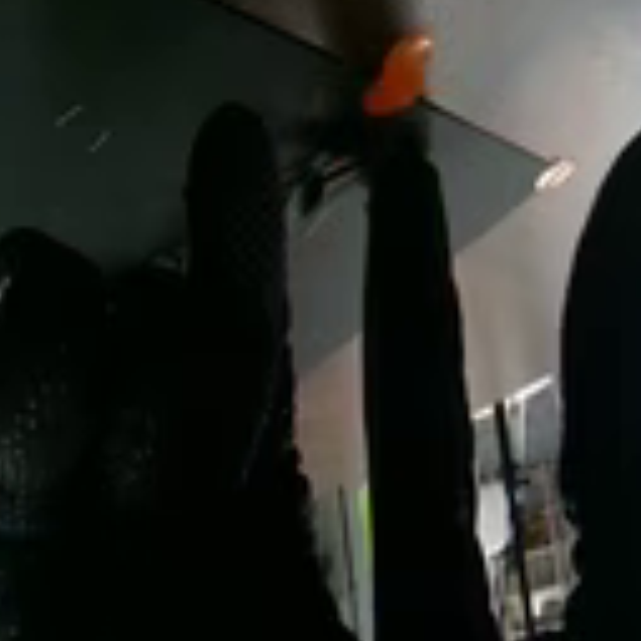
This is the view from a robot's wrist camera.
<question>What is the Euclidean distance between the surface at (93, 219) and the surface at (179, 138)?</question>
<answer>~0.034 metres.</answer>
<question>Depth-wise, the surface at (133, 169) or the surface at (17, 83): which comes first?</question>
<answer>The surface at (17, 83).</answer>
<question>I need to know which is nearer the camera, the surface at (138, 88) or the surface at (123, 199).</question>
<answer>The surface at (138, 88).</answer>
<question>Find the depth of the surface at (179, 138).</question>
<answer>~0.144 metres.</answer>
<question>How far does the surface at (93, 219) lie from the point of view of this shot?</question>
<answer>~0.158 metres.</answer>
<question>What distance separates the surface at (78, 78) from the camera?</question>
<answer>~0.121 metres.</answer>
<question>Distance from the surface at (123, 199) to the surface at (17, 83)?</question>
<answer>~0.040 metres.</answer>
